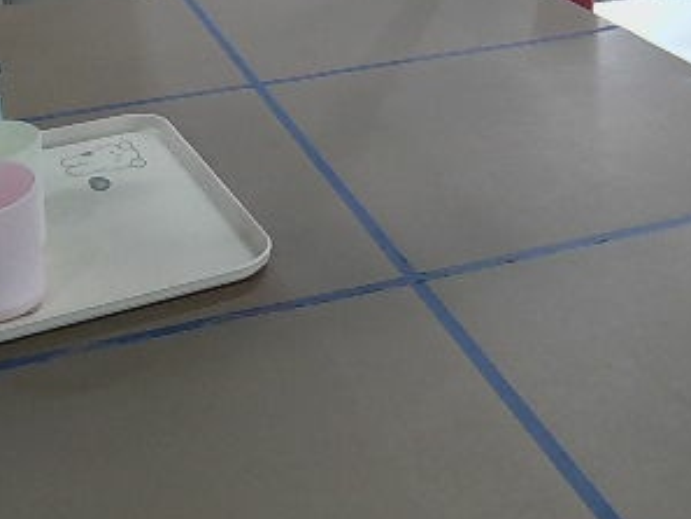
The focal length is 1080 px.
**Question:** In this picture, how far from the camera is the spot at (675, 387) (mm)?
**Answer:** 594 mm

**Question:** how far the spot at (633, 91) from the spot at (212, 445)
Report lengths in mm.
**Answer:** 588 mm

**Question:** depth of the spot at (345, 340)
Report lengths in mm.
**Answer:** 648 mm

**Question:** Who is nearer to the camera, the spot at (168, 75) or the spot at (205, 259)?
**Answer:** the spot at (205, 259)

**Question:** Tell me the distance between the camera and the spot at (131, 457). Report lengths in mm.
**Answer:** 560 mm

